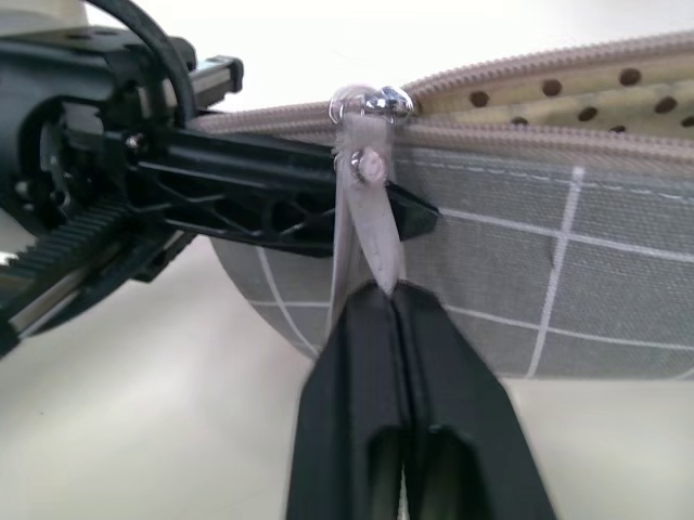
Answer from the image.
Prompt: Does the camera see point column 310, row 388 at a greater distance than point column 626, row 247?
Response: No.

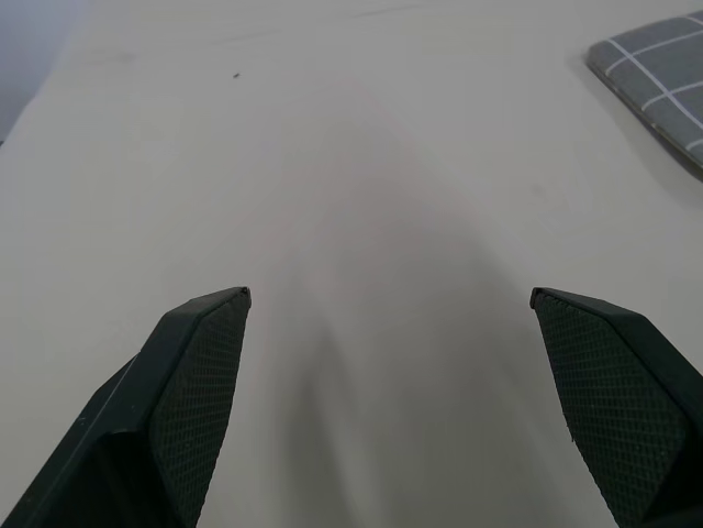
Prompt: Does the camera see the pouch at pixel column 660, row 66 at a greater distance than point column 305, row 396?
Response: Yes.

